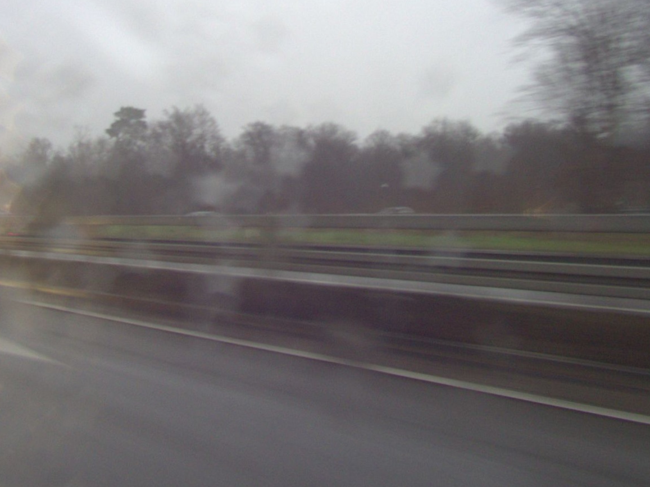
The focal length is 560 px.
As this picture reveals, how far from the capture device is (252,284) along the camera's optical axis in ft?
32.8

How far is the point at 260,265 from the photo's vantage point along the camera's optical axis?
859 cm

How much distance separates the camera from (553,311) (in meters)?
7.27

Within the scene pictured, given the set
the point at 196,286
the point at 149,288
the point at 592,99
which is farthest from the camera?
the point at 592,99

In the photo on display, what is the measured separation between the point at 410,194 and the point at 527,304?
1876 millimetres

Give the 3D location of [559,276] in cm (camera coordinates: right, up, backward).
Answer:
(247, -33, -639)

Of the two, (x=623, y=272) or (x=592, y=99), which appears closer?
(x=623, y=272)

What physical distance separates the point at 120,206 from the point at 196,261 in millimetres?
69272

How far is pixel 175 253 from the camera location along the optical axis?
9786 mm

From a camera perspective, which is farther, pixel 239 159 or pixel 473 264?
pixel 239 159

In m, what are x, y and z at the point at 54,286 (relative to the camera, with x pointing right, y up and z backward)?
(-5.29, -0.83, -10.49)

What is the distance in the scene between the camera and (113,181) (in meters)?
73.1

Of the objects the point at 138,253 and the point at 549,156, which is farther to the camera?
the point at 138,253

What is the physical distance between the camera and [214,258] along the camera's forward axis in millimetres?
9118

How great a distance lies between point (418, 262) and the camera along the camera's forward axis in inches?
281

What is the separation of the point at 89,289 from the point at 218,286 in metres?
2.83

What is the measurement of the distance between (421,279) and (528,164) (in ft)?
5.93

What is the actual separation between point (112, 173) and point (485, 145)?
2874 inches

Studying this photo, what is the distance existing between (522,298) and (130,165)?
7238 centimetres

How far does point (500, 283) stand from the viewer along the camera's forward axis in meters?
6.65

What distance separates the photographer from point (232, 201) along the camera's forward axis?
69.8 metres

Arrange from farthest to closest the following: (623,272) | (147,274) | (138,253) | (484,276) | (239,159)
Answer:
(239,159)
(147,274)
(138,253)
(484,276)
(623,272)

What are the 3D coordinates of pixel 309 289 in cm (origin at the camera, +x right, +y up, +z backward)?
(-28, -72, -921)
